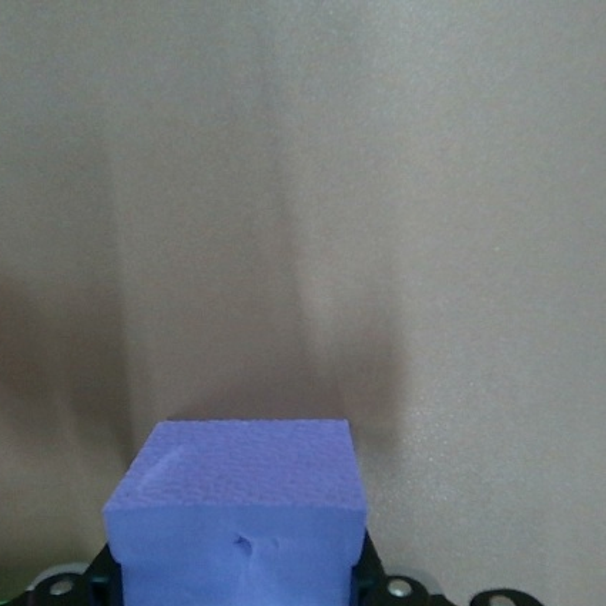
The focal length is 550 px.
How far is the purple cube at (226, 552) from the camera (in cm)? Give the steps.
Actual span ~ 5.6 cm
Endpoints: (113, 552), (360, 552)
Span in pixels = 360 - 113 = 247 px
Distance from the camera = focal length * actual span / span in pixels = 550 * 5.6 / 247 = 12.5 cm
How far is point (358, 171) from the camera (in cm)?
16.3
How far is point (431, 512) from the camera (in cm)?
18.0
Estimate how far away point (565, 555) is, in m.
0.180
